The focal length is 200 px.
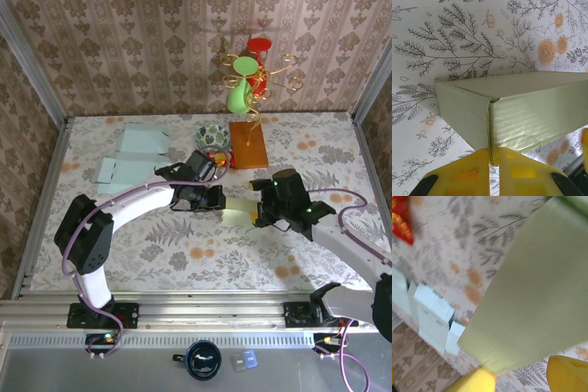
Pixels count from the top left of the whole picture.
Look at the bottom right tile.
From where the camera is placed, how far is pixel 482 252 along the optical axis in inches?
9.22

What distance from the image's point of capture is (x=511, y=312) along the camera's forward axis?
0.094 metres

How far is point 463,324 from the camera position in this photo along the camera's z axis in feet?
1.343

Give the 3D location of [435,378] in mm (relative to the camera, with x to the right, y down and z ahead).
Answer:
(-217, 334, 763)

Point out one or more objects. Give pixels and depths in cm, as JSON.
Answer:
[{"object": "green panel", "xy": [552, 287], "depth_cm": 7.1}]

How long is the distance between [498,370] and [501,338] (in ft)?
0.147

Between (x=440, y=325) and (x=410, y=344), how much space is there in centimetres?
46.0

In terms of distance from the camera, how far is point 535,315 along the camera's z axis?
8.5 cm

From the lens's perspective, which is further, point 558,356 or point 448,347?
point 448,347

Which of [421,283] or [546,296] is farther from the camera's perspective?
[421,283]

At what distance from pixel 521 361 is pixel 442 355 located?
64.9cm

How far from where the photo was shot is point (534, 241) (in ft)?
0.208

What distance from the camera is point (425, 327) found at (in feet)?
1.733

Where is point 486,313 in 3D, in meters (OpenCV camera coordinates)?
(-0.002, 0.011, 0.109)

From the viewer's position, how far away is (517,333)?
0.332ft

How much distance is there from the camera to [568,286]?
0.067m

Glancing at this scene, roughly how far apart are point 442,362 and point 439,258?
0.616 metres

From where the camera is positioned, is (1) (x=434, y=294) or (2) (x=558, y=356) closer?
(2) (x=558, y=356)
